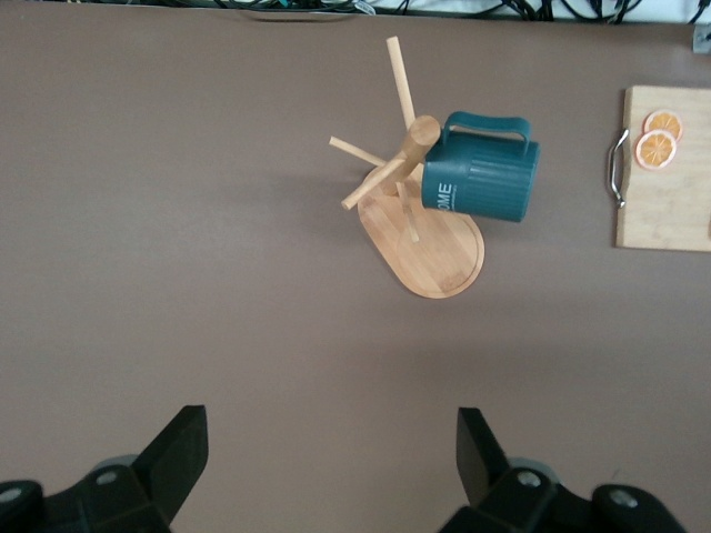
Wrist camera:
the spot at (296, 303) depth (from camera) (mm) = 632
viewer distance to the spot at (344, 109) (mm) = 628
the spot at (480, 173) observed depth (mm) = 386
the spot at (279, 198) camera distance (mm) = 627
depth of the spot at (493, 251) (mm) = 642
the spot at (668, 220) depth from viewpoint (mm) = 635
the spot at (344, 109) to the spot at (493, 251) straight line (mm) = 304
range the spot at (279, 198) to the spot at (480, 173) (mm) = 330
